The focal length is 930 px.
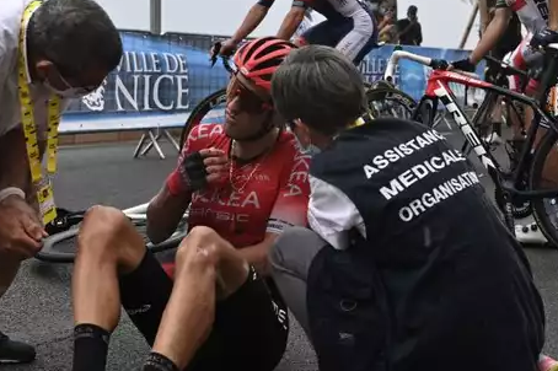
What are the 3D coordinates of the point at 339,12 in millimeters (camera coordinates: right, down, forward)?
(438, -1252, 6804)

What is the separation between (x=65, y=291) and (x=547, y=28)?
131 inches

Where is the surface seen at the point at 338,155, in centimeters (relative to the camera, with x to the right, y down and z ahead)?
(15, -8, 240)

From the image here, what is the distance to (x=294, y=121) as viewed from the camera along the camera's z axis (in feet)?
8.59

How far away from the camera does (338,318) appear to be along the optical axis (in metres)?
2.42

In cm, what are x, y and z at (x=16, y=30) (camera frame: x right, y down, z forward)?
(-75, -45, 264)

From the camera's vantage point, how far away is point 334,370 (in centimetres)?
247

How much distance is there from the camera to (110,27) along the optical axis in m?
2.61

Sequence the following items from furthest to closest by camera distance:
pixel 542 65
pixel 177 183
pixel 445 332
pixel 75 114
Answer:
pixel 75 114, pixel 542 65, pixel 177 183, pixel 445 332

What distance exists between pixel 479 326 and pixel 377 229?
0.37 meters

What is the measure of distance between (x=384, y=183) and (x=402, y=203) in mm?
67

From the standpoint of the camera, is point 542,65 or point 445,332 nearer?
point 445,332

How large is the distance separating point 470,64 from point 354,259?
12.2 feet

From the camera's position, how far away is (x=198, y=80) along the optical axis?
11.4m

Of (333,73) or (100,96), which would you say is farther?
(100,96)

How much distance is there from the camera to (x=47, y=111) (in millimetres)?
2895

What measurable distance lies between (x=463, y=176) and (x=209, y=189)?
92 cm

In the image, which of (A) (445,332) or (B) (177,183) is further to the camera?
(B) (177,183)

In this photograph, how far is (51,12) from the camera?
101 inches

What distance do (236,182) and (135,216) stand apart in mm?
1763

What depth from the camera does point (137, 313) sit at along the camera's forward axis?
2.74 m

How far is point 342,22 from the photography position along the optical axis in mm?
6842

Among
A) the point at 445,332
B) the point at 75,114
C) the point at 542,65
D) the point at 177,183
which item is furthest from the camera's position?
the point at 75,114
